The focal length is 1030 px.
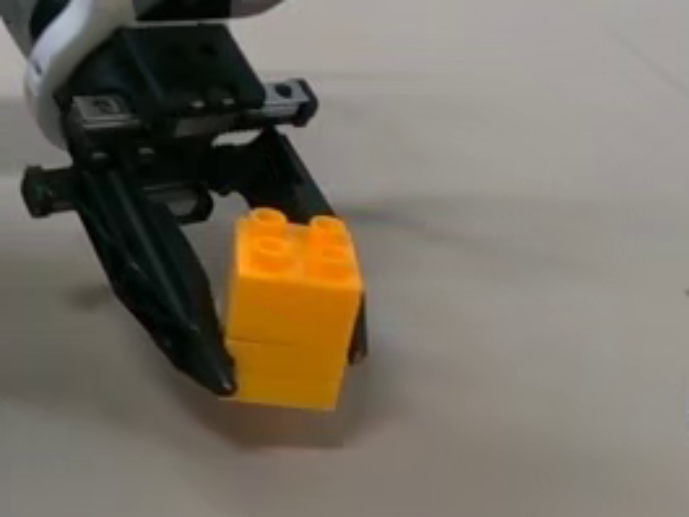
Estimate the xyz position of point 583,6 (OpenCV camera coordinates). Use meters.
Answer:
(0.124, -0.132, 0.557)

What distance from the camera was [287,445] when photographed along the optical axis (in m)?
0.276

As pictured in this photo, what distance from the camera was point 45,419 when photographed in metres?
0.274

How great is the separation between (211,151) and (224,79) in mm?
26

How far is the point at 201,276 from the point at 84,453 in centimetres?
5.7

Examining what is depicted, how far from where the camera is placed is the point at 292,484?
26.4cm

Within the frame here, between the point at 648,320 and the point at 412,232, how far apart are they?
0.084 m

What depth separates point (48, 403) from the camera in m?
0.280

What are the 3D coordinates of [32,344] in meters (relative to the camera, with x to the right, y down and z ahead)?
(-0.094, 0.026, 0.300)

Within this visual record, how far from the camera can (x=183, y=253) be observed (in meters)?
0.278

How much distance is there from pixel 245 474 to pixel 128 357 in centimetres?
5.8

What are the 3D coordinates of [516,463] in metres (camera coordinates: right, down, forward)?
(0.046, 0.056, 0.279)

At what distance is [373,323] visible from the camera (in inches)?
12.76

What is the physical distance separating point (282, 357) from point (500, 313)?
0.312 ft

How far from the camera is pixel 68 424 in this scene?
0.274 m

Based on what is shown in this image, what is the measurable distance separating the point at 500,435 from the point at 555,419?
0.060ft

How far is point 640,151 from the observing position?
0.431 m

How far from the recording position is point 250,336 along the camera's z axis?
0.261m
